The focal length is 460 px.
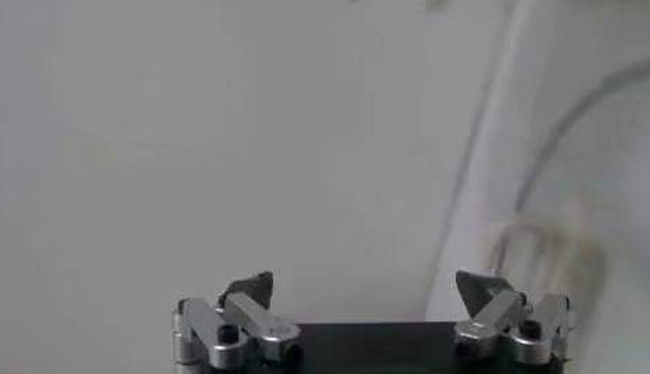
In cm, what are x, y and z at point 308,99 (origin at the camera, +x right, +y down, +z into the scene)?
(-2.3, -12.4, 63.8)

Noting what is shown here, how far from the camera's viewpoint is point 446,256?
628 mm

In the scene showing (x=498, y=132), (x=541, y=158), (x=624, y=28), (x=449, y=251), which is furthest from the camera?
(x=449, y=251)

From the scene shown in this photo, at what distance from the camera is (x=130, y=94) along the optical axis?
66.0cm

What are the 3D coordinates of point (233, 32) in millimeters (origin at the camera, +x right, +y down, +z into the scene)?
(-126, -213, 626)

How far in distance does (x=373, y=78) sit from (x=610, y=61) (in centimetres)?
33.8

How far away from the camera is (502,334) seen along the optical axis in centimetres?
15.9

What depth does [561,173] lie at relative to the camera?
34.6cm

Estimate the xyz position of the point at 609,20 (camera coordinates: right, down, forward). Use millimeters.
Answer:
(221, -129, 339)

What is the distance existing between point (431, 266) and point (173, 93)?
1.473 feet

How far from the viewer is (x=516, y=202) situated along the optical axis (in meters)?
0.428

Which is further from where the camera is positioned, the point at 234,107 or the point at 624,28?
the point at 234,107

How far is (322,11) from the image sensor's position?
0.610 m

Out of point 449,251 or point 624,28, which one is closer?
point 624,28

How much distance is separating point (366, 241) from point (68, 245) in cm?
46.1

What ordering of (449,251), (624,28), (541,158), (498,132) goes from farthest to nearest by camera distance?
(449,251) > (498,132) > (541,158) > (624,28)

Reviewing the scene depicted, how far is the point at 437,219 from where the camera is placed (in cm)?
65.1

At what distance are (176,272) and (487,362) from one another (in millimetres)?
637

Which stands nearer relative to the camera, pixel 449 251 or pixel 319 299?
pixel 449 251

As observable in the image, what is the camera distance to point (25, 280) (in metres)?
0.738

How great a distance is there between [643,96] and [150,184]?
62.2cm

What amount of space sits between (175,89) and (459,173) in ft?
1.383

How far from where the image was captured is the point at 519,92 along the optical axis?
505mm
